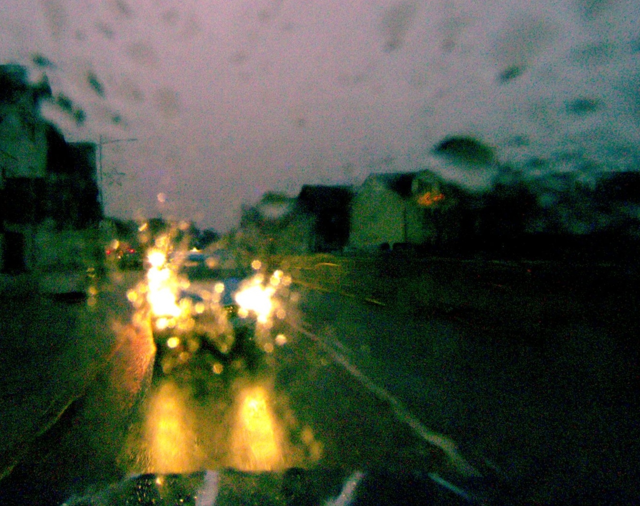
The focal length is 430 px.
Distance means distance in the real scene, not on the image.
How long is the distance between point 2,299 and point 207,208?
10.4m

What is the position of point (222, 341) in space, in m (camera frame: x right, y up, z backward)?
(-1.44, -1.31, -6.24)

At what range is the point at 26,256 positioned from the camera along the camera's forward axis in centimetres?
1453

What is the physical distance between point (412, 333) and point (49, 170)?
22.5 m

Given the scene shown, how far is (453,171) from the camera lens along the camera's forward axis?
4521 centimetres

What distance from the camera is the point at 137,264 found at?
111 ft

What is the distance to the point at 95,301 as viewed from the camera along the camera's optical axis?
13192 mm

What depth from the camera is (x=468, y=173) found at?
42.0 meters

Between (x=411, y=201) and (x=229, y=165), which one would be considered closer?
(x=229, y=165)

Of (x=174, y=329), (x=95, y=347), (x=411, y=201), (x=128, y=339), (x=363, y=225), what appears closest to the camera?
(x=174, y=329)

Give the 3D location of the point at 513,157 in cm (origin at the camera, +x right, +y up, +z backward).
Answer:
(1630, 839, -4343)

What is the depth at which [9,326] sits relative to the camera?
27.7 ft

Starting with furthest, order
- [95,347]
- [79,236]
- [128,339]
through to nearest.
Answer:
[79,236] > [128,339] > [95,347]

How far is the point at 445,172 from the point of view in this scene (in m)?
53.4

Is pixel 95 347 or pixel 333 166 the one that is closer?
pixel 95 347

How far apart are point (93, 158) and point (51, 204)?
25947 millimetres

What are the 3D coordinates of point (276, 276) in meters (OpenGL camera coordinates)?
(-2.42, -1.27, -23.49)

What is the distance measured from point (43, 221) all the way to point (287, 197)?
6801cm

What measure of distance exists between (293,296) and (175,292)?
8407 mm

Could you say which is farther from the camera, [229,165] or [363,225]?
[363,225]

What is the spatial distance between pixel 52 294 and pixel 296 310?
7992 mm

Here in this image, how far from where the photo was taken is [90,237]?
31573mm

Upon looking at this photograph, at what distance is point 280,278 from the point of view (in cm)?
2267
